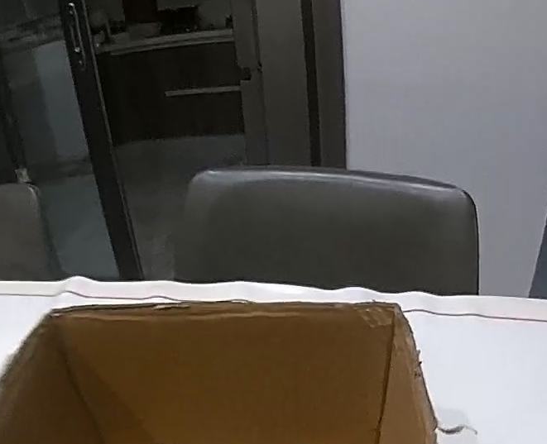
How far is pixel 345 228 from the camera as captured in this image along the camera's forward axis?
59.8cm

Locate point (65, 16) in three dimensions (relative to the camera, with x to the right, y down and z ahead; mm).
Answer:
(-580, -642, 1345)

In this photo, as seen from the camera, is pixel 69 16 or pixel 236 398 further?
pixel 69 16

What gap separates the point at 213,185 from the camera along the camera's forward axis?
63.2 cm

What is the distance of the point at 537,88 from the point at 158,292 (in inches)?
43.06

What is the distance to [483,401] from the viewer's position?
1.345ft

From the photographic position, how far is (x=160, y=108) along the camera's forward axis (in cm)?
337.2

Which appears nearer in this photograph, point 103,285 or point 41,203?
point 103,285

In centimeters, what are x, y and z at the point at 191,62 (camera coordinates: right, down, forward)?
(-50.3, -106.5, 321.3)

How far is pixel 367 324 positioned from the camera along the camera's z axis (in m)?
0.301

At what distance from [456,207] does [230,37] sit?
2789 millimetres

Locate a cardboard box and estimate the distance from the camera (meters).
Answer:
[218,378], 0.325 meters

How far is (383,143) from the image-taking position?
52.00 inches

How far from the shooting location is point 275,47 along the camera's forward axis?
1.428 metres

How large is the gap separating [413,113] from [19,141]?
4.057ft

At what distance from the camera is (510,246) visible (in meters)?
1.383

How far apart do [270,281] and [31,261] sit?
1.117 feet

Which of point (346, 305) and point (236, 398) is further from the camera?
point (236, 398)
